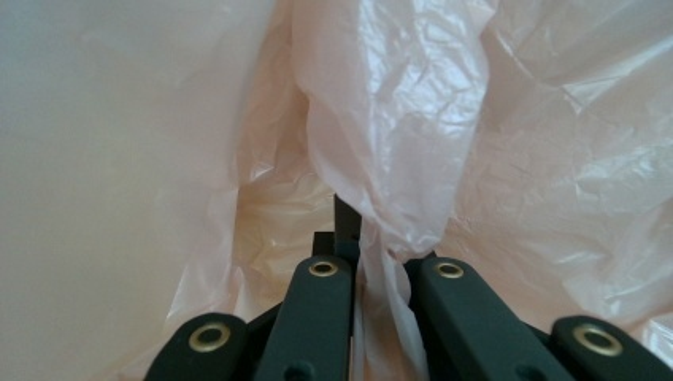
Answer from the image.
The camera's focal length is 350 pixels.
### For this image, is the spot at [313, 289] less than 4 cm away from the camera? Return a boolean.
False

